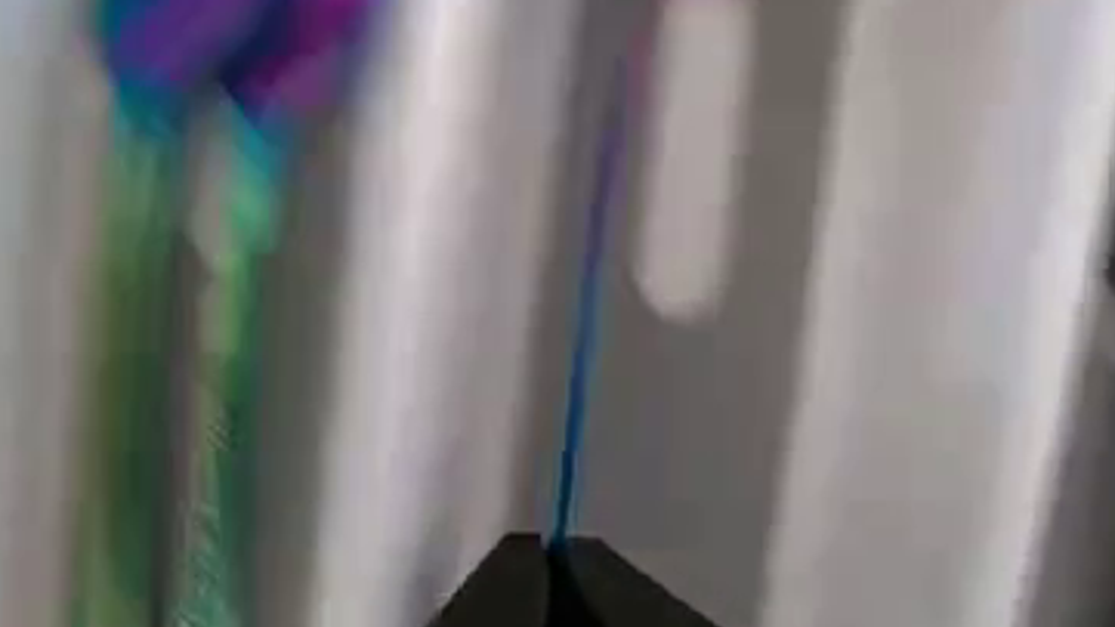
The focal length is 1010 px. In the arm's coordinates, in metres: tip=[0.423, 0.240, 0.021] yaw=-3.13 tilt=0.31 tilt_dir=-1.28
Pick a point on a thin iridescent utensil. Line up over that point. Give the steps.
Thin iridescent utensil: at (582, 325)
Where the gripper would land: (561, 555)
Offset right in the picture ≈ 0.002 m
Offset up in the picture ≈ 0.028 m
Picture right, in the arm's axes = (cos(yaw), sin(yaw)) = (cos(-3.13), sin(-3.13)) = (-1.000, -0.012)
Picture up, in the arm's axes = (-sin(yaw), cos(yaw)) = (0.012, -1.000)
Move = offset right · picture right + offset up · picture up = 0.002 · (-1.000, -0.012) + 0.028 · (0.012, -1.000) = (-0.002, -0.028) m
Goal = tip + move = (0.423, 0.240) + (-0.002, -0.028) = (0.421, 0.212) m
Length of the move = √((-0.002)² + (-0.028)²) = 0.028 m
Lined up to begin with (within 0.02 m)? 0.028 ≥ 0.02, so no
